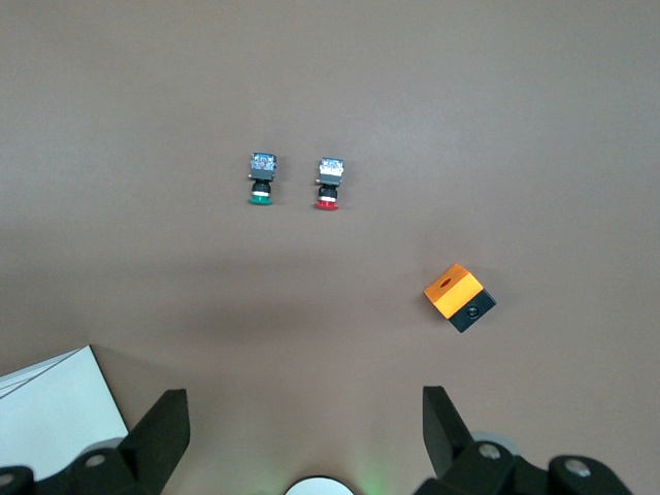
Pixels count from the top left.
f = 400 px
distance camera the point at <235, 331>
Depth: 68.9 centimeters.
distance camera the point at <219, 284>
Depth: 67.7 centimeters.
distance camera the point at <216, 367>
Depth: 70.1 centimeters.
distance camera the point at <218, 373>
Depth: 70.3 centimeters.
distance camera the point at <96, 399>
Depth: 66.3 centimeters.
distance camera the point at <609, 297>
Depth: 66.3 centimeters.
